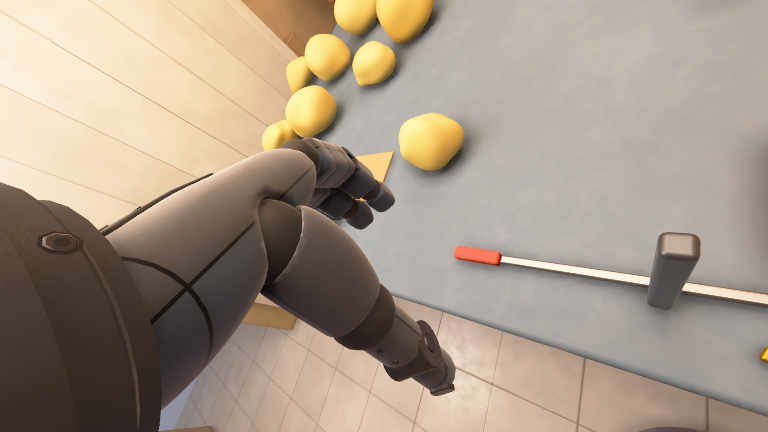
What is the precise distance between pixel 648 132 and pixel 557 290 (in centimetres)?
30.4

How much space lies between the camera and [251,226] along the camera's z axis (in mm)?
62

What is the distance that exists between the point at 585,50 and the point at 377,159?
561mm

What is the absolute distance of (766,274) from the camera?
328 mm

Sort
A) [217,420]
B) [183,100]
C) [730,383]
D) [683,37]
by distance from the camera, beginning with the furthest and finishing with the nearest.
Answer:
[217,420] → [183,100] → [683,37] → [730,383]

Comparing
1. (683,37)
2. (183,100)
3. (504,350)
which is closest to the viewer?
(683,37)

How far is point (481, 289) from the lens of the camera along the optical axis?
522mm

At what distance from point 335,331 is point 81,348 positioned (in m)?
0.056

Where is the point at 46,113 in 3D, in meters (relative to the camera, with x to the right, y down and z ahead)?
(-1.397, -0.424, 1.154)

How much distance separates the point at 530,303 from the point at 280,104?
1.928m

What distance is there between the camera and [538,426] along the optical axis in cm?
103.4

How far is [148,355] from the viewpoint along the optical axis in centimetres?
4.1

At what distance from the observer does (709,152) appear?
404mm

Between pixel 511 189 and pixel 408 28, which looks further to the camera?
pixel 408 28

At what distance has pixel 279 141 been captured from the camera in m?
1.249

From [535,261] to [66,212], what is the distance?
533 mm

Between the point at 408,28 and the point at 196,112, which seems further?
the point at 196,112

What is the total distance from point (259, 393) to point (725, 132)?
101.37 inches

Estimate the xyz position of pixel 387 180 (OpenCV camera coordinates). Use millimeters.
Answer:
(10, -104, 819)

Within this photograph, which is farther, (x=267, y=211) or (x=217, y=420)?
(x=217, y=420)

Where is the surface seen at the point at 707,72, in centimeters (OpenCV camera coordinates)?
(51.8, -23.0, 44.6)

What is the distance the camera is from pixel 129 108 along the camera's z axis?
4.388 ft

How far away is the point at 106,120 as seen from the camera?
4.209ft
